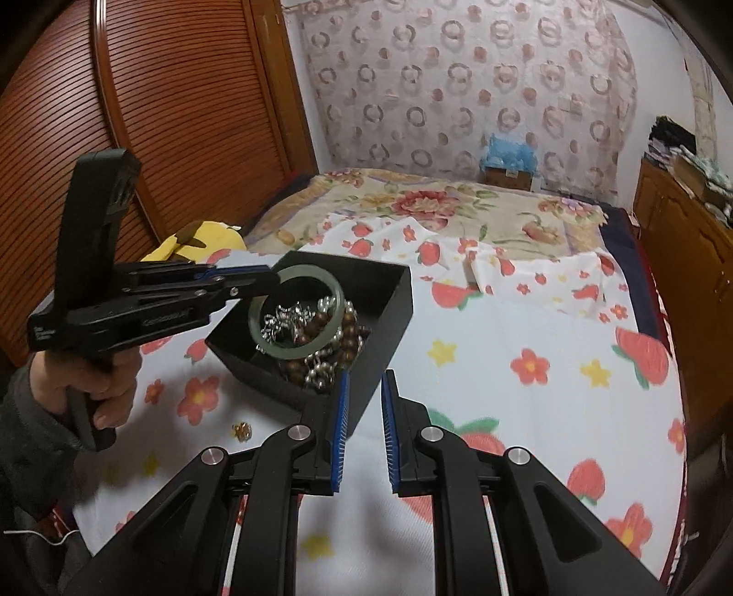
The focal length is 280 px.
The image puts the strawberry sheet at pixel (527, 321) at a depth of 0.230 metres.
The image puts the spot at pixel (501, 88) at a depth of 1.204 metres.
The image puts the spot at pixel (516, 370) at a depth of 0.200 metres.
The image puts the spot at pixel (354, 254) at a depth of 0.704 metres.
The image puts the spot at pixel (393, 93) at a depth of 1.514 metres.
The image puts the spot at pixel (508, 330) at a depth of 0.229 metres.
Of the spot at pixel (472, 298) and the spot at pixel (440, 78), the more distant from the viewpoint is the spot at pixel (440, 78).
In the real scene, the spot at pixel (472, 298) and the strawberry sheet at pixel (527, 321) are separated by 0.060 metres, point to point.
